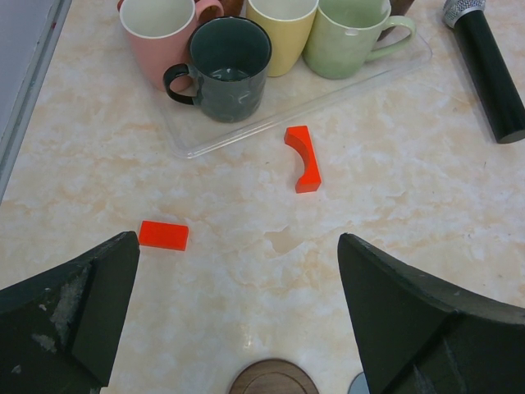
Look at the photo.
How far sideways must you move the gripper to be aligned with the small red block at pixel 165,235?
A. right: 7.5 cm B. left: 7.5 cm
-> B
